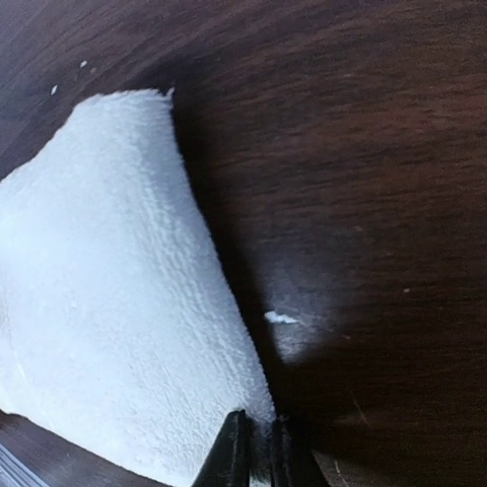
How far to the side of the end effector does the towel at (110, 337) lie in metres? A rough figure will do.
Answer:
0.05 m to the left
How far does the camera sit from the towel at (110, 337) in metres? A rough figure will do.
Answer:
0.11 m
